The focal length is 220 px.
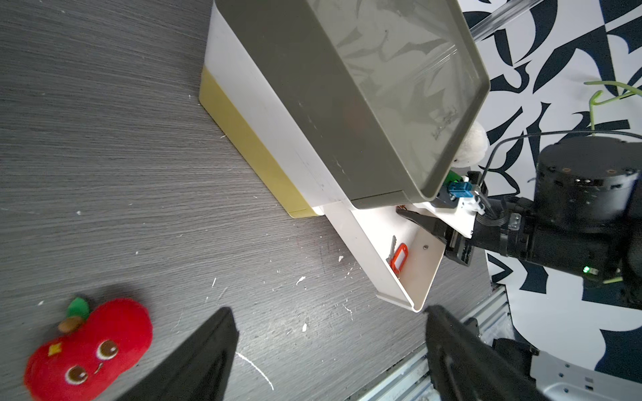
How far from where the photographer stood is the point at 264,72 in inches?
6.63

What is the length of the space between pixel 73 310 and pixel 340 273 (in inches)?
11.73

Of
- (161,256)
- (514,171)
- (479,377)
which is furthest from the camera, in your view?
(514,171)

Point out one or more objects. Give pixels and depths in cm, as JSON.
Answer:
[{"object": "red-tagged key", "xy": [399, 259], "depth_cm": 34.1}]

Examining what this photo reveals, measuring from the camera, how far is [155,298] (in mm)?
231

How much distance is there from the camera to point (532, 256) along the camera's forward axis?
0.765 feet

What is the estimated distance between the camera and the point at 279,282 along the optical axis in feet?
1.001

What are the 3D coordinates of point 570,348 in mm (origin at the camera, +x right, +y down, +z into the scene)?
(634, 381, 583)

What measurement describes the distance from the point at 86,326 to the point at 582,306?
93.1 cm

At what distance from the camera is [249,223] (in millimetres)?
294

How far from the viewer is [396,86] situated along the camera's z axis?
6.41 inches

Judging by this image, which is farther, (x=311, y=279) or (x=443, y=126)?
(x=311, y=279)

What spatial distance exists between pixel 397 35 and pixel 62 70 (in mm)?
313

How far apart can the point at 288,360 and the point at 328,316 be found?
0.075 meters

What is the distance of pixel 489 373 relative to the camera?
6.0 centimetres

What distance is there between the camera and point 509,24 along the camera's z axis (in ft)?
2.134

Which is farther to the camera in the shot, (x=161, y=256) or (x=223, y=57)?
(x=161, y=256)

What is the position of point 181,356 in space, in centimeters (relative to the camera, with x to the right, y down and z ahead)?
(-4.4, 4.6, 6.7)
